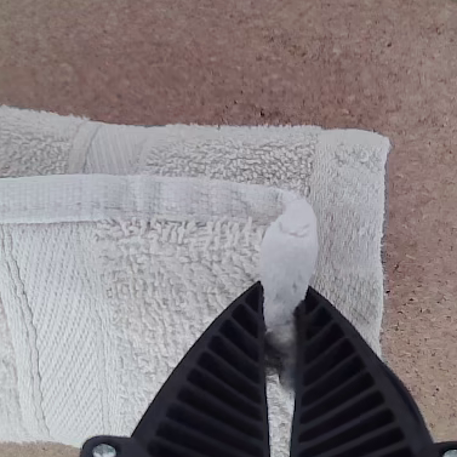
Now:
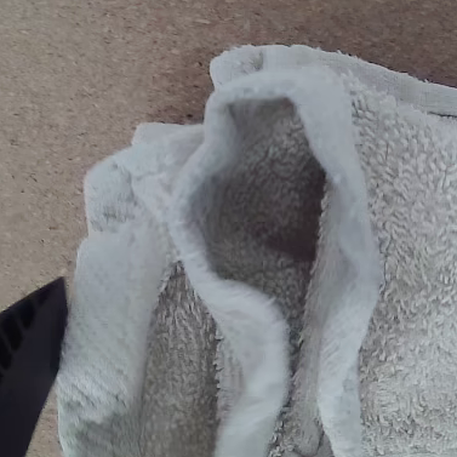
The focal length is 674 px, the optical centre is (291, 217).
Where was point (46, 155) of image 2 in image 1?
out of view
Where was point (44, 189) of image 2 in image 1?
out of view
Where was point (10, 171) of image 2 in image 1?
out of view
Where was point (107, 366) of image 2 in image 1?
out of view
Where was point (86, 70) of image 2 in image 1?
out of view
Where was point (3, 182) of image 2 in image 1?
out of view
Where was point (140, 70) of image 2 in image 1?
out of view
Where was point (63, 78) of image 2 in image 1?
out of view
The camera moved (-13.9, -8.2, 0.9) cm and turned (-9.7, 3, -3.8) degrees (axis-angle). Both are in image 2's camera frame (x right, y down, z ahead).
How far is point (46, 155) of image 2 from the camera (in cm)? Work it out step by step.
Same point in image 1: out of view, so can't triangulate
Depth ≈ 18.2 cm
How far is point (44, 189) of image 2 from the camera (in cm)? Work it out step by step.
Same point in image 1: out of view, so can't triangulate
Depth ≈ 18.3 cm
